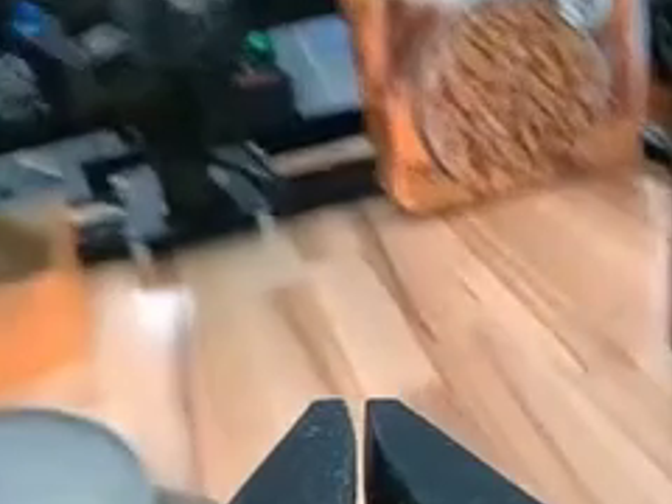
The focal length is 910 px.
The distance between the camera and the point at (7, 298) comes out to 22.5 inches.
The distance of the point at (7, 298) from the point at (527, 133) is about 16.1 inches.
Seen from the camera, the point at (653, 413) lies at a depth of 17.3 inches.
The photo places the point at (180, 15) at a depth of 23.0 inches.
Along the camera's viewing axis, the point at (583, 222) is 26.0 inches out.
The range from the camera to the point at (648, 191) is 27.4 inches.
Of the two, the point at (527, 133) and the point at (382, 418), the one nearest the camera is the point at (382, 418).
